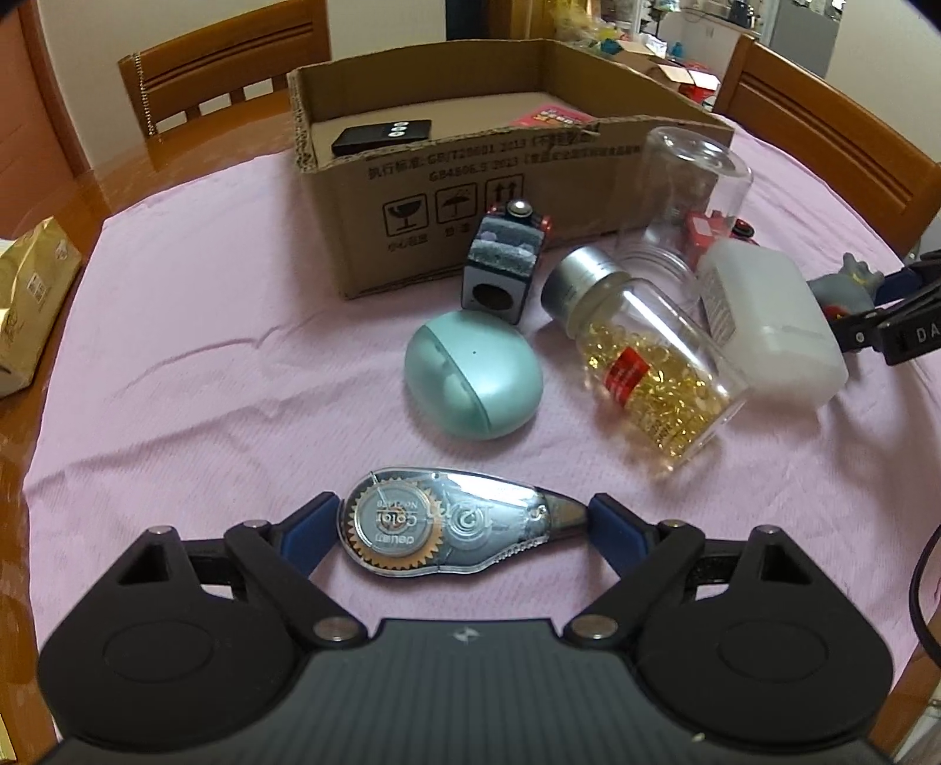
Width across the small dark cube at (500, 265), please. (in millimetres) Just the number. 27
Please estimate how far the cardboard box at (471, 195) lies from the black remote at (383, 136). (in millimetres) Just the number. 129
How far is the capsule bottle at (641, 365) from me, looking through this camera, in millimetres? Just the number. 150
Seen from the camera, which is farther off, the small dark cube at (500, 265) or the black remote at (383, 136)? black remote
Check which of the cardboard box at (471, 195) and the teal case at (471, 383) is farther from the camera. cardboard box
